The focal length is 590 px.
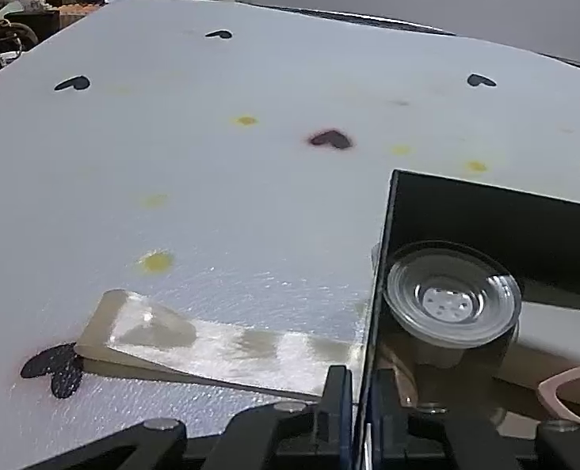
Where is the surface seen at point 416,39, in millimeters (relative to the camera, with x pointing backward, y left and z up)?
(-578, -127, 203)

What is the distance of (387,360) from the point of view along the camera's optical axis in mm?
214

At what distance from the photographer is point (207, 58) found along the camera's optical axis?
49.5cm

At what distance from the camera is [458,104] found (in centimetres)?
45.8

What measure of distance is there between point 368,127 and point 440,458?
1.131ft

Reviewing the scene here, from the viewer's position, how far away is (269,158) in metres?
0.37

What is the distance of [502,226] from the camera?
0.24 metres

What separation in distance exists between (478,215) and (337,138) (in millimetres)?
176

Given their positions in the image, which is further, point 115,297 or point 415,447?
point 115,297

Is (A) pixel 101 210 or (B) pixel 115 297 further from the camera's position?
(A) pixel 101 210

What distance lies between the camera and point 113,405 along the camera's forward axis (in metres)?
0.22

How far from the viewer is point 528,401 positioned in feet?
0.73

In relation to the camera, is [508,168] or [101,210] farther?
[508,168]

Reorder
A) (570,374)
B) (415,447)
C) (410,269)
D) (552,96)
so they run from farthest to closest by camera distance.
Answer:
(552,96), (410,269), (570,374), (415,447)

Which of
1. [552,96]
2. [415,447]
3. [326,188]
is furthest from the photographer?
[552,96]

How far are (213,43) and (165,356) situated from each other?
373 mm

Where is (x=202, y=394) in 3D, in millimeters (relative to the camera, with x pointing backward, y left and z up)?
(-225, 35, -62)

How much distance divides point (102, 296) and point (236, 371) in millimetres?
70

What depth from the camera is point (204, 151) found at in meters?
0.37

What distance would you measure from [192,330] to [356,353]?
0.07m

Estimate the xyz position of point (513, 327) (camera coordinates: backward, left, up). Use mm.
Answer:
(-219, -87, -37)

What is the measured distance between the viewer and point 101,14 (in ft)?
1.94

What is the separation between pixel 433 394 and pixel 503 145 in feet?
0.84
